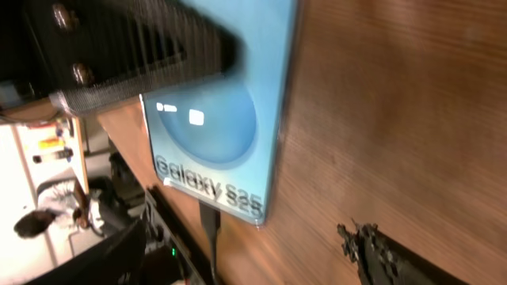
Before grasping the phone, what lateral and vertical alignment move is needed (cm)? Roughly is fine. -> left 1 centimetre / up 4 centimetres
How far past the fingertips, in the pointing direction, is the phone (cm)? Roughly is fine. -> 3 centimetres
